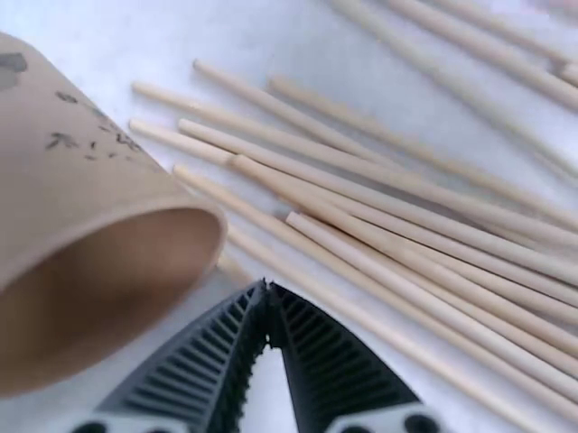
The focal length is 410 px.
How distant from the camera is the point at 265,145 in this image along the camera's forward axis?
15.1 centimetres

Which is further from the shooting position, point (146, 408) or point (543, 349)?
point (543, 349)

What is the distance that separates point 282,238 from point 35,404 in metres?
0.103

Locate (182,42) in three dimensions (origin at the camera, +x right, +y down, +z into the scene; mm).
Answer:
(-42, -69, 161)

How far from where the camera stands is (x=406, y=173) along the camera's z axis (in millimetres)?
143

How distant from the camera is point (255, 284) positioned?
0.129 metres

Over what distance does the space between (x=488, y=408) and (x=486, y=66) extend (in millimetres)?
117

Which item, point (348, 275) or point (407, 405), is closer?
point (407, 405)

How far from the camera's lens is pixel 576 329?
0.429 feet

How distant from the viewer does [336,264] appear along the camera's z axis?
14.0 cm

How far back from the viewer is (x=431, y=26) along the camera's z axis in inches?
6.03

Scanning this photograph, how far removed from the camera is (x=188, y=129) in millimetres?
154

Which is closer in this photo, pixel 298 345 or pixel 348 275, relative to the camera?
pixel 298 345

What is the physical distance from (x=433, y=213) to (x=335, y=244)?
0.116ft

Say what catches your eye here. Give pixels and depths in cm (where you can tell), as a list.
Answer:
- wooden chopsticks (397, 225): 14.1 cm
- paper cup (91, 234)

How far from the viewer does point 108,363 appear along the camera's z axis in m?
0.141

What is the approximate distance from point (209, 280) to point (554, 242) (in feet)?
0.384

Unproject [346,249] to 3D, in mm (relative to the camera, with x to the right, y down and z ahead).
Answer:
(19, 11, 139)
